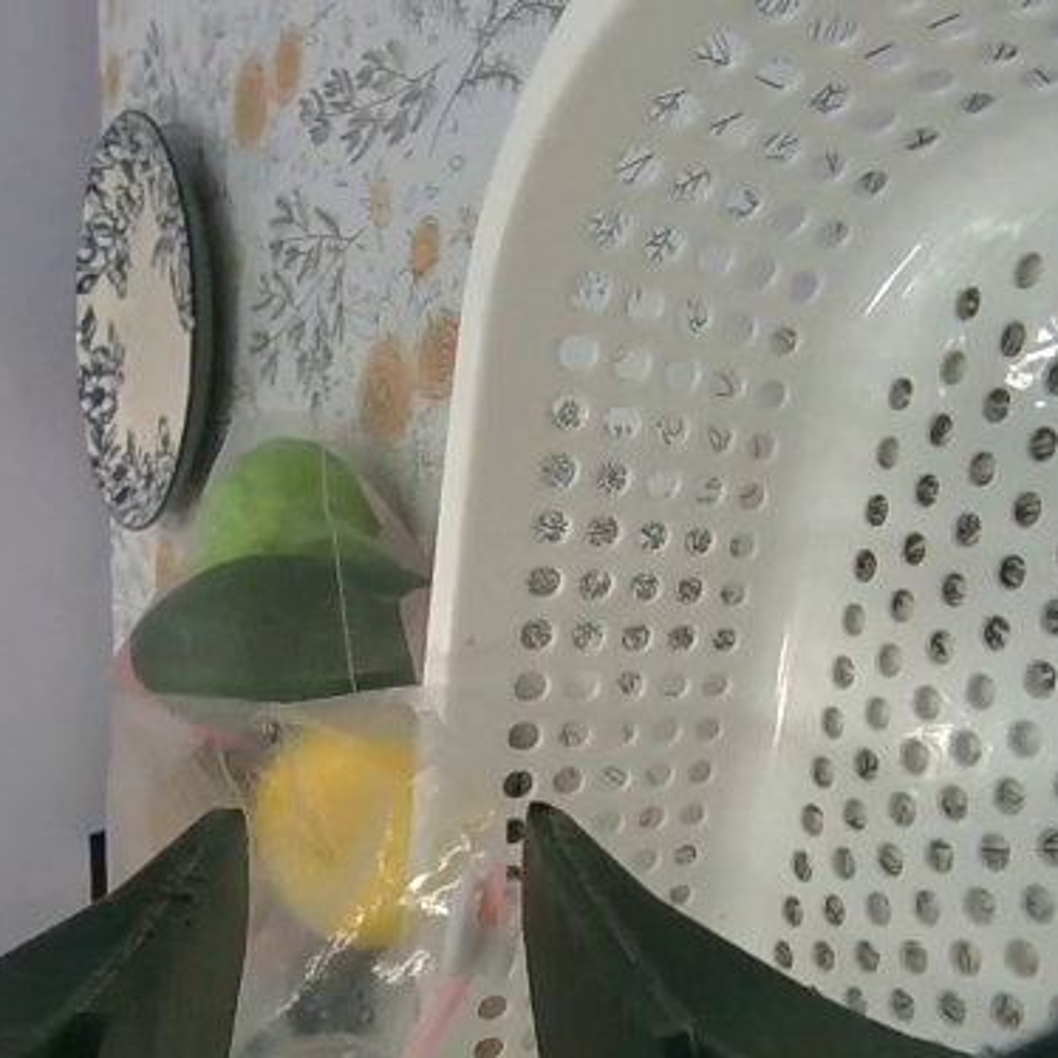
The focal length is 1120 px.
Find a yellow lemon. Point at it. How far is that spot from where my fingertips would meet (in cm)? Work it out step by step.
Where the fingertips would meet: pixel (383, 834), depth ≈ 14.9 cm
Yellow lemon: pixel (332, 799), depth ≈ 27.9 cm
Forward = object depth - fingertip depth = 27.9 - 14.9 = 13.0 cm
Right of the fingertips ≈ -1.4 cm
Down from the fingertips ≈ 0.8 cm
Straight-line distance = √(forward² + right² + down²) = √(13.0² + (-1.4)² + 0.8²) = 13.1 cm
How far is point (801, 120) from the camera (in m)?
0.19
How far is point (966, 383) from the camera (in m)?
0.21
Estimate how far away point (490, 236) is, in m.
0.20
